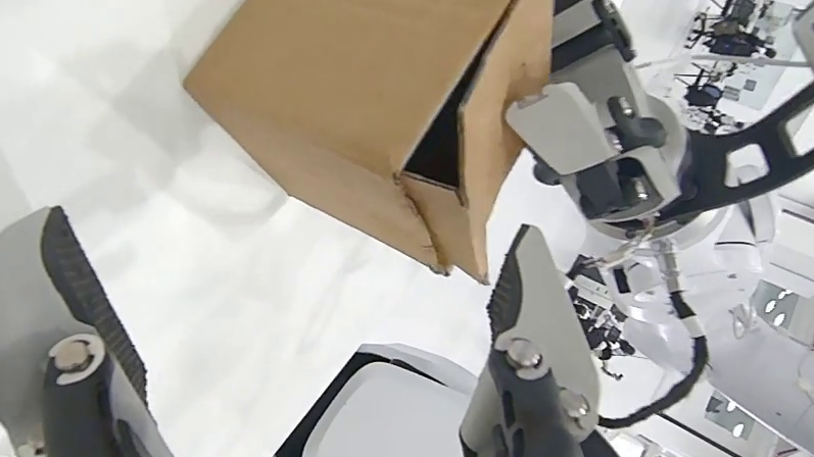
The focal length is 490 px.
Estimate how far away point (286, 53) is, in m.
0.14
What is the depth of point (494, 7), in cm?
11.9
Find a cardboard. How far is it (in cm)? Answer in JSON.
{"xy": [368, 72], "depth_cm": 12.5}
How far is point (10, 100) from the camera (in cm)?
11.6
